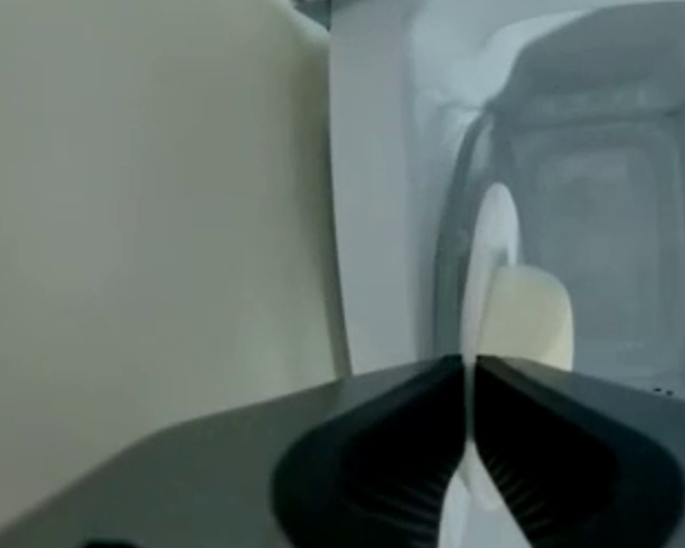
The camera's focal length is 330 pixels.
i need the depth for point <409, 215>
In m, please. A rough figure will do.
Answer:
About 0.11m.
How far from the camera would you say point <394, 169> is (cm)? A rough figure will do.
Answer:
11cm.
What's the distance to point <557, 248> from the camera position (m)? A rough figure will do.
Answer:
About 0.27m.
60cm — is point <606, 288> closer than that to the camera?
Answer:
Yes
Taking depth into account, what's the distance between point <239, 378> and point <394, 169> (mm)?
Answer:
They're about 94mm apart.
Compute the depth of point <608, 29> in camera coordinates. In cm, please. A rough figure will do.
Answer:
Looks like 10cm.
